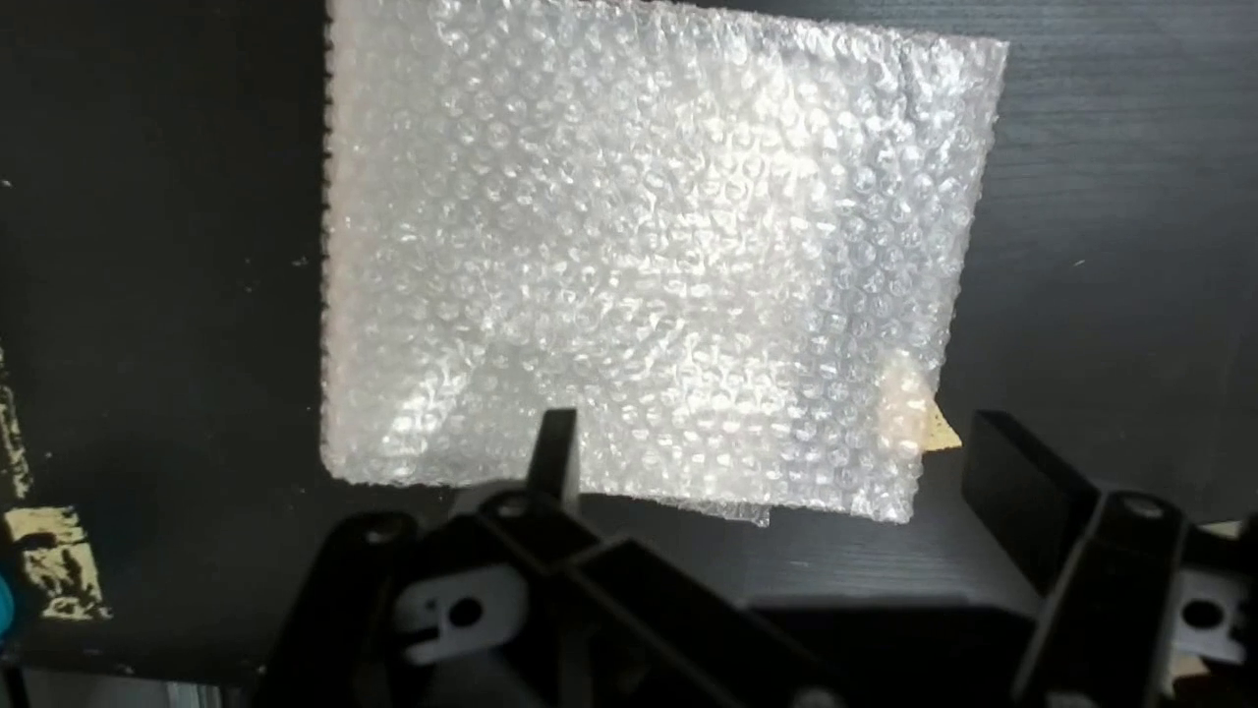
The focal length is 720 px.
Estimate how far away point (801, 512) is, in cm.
36.8
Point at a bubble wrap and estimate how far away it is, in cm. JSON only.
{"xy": [609, 246], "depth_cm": 32.9}
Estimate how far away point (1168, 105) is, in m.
0.300
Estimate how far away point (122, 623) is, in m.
0.426
